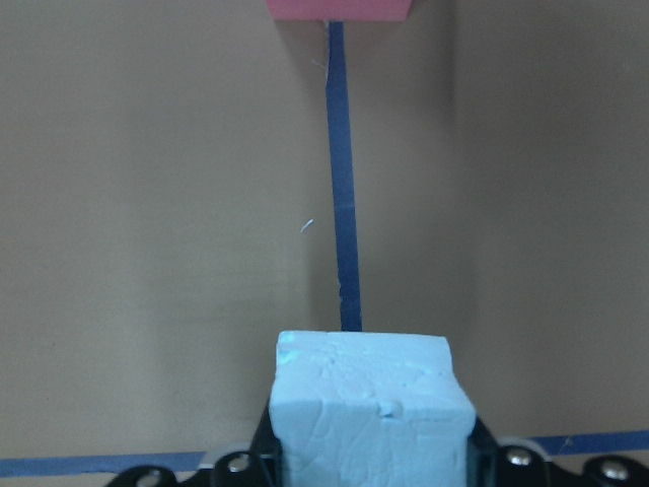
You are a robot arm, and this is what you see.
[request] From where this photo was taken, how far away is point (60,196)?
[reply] Around 22.2 centimetres
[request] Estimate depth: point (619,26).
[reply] Around 20.5 centimetres
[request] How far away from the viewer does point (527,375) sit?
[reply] Around 22.4 centimetres
